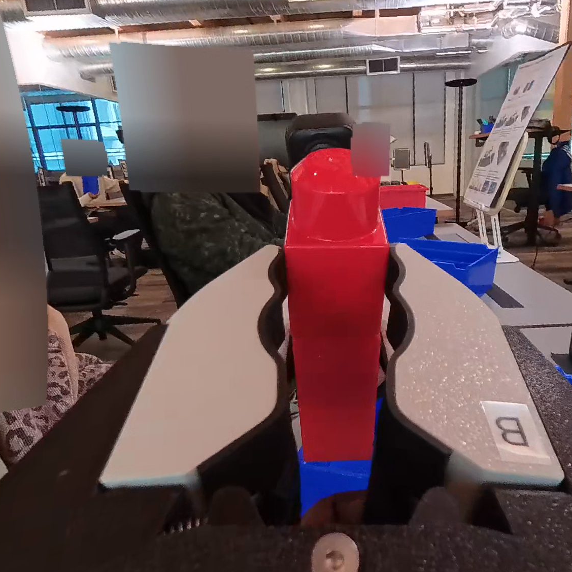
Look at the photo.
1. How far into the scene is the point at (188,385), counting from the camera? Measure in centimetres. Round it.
About 8 centimetres.
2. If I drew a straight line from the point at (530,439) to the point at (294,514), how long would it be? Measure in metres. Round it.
About 0.29 metres.
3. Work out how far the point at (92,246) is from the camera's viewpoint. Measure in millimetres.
About 2246 millimetres.
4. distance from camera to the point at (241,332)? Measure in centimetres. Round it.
About 9 centimetres.
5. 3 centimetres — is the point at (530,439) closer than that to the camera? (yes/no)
No.
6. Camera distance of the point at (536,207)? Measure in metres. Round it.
About 3.89 metres.
